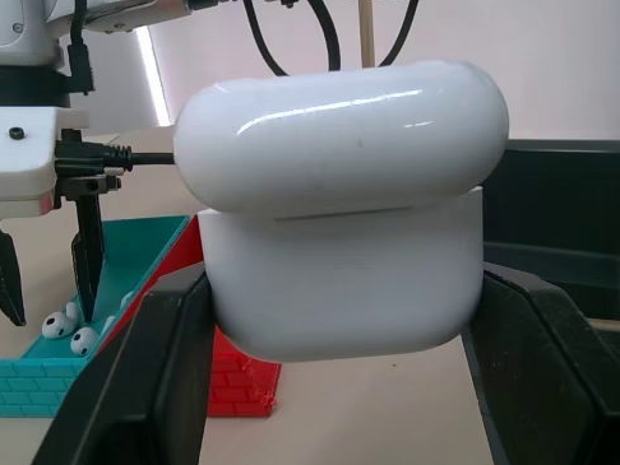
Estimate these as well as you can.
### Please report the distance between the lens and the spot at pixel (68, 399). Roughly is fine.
Close to 6 centimeters.

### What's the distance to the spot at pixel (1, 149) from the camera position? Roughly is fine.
19 centimeters.

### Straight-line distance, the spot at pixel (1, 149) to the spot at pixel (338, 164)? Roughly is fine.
That's roughly 17 centimeters.

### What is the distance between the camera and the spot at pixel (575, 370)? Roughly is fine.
I'd estimate 6 centimeters.

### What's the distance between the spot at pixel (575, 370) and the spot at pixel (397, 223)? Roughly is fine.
roughly 3 centimeters

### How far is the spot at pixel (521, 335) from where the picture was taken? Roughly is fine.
Maybe 7 centimeters.

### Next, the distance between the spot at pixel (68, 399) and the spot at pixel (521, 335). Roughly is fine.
~6 centimeters

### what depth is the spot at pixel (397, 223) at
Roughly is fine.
Around 8 centimeters.

